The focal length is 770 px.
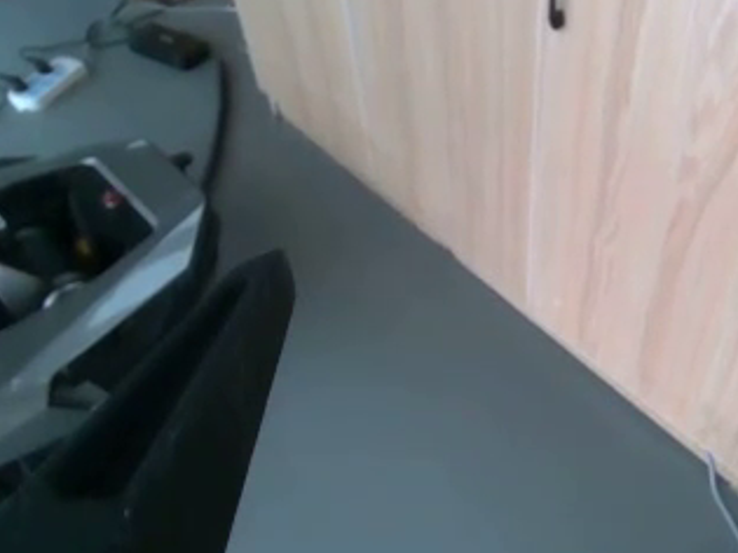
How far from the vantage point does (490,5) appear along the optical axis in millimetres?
839

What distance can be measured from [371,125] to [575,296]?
16.49 inches

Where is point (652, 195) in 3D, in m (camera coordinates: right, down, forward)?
(0.298, -0.085, 0.775)

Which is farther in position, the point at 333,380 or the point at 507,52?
the point at 333,380

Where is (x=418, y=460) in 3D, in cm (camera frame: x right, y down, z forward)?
(6.9, 24.4, 102.4)

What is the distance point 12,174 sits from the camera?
1209 mm

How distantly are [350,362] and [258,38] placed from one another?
0.575 m

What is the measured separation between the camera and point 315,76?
4.102ft

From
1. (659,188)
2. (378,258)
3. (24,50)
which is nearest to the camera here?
(659,188)

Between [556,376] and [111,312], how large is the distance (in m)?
0.588

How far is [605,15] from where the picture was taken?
71.3cm

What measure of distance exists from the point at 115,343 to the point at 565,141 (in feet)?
2.033

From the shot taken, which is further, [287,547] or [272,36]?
[272,36]

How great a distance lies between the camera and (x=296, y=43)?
124.7 cm

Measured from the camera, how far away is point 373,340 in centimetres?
115.4

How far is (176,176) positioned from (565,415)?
2.075ft

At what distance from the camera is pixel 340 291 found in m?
1.222

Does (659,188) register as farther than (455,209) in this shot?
No

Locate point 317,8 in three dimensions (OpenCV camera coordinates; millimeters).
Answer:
(-65, -379, 1140)

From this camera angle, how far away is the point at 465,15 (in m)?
0.883

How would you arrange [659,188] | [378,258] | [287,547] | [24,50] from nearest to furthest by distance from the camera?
[659,188] → [287,547] → [378,258] → [24,50]

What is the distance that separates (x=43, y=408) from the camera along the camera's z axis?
3.204ft

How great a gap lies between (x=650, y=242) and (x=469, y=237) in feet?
1.132
